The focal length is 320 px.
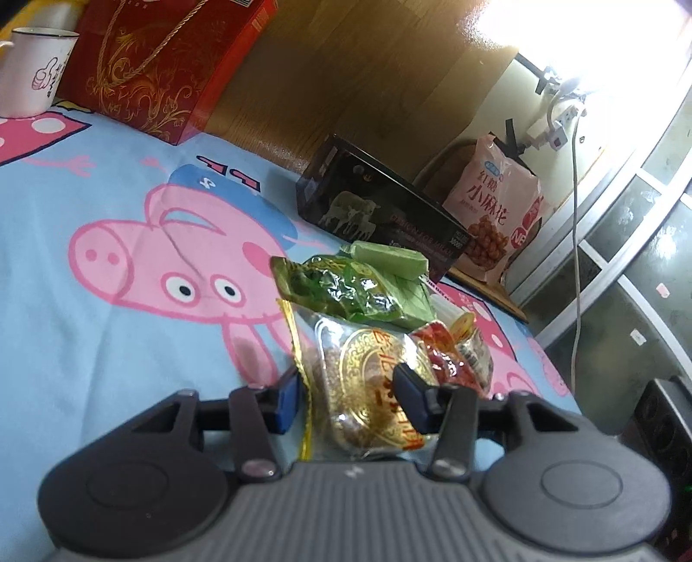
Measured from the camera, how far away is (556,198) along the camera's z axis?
681mm

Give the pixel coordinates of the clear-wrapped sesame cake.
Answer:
(368, 384)

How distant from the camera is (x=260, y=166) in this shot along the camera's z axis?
1.223 feet

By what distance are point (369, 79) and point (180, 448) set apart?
0.497m

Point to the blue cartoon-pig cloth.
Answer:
[108, 354]

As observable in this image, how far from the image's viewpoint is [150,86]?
23.3 cm

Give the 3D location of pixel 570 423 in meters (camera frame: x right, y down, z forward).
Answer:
(0.059, 0.034, 0.068)

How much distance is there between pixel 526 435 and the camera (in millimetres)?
67

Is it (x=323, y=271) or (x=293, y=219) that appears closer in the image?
(x=323, y=271)

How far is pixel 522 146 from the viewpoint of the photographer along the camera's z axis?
548mm

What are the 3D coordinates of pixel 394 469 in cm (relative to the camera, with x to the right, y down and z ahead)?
(0.8, 3.6, 6.1)

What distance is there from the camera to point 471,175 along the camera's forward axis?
0.510 m

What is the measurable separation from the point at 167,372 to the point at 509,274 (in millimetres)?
853

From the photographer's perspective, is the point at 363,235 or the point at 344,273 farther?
the point at 363,235

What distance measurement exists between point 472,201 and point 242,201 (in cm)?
40.1

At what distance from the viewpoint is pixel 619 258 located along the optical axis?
0.548m

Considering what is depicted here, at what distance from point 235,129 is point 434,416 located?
1.518 feet

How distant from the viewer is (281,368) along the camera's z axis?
0.548 feet
